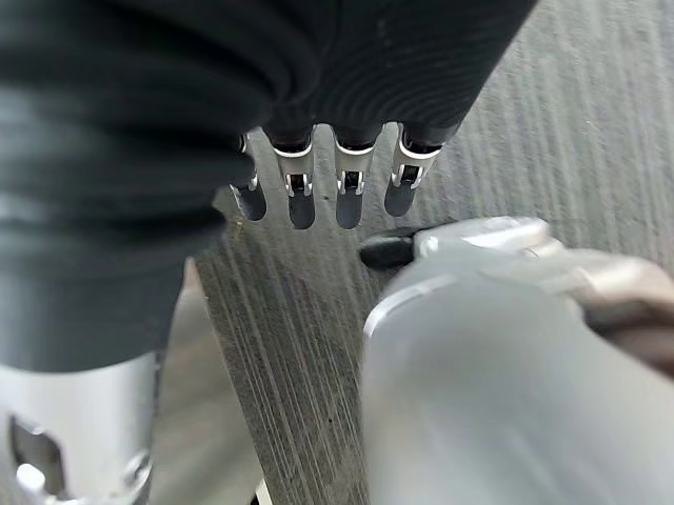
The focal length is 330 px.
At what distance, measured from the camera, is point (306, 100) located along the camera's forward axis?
7.1 centimetres

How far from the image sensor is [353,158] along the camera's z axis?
150 millimetres

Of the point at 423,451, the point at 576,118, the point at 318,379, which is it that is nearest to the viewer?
the point at 423,451

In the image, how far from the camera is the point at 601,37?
0.509 m

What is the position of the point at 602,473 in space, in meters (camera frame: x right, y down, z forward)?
(0.122, 0.088, 0.143)

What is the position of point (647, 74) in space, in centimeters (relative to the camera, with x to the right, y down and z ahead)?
(50.4, -30.5, 50.4)

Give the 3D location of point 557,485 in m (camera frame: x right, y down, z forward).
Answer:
(0.104, 0.095, 0.146)

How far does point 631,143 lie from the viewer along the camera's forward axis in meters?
0.528

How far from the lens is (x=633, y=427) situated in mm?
153

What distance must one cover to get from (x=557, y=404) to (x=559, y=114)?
558 millimetres

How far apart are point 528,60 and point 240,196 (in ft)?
1.960

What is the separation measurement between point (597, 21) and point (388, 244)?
46.9 cm

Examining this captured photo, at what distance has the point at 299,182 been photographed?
158 mm

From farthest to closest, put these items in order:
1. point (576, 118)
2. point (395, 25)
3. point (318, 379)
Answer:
point (318, 379) → point (576, 118) → point (395, 25)

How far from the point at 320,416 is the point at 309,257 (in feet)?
1.224

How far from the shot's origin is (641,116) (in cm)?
51.7

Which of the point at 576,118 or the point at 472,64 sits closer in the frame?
the point at 472,64

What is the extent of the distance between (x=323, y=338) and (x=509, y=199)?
445 mm

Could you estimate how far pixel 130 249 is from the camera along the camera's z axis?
2.23 inches

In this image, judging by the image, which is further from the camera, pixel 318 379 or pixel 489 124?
pixel 318 379

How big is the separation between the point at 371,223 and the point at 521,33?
1.259ft

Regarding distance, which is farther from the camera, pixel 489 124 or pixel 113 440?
pixel 489 124

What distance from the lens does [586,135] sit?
1.769ft
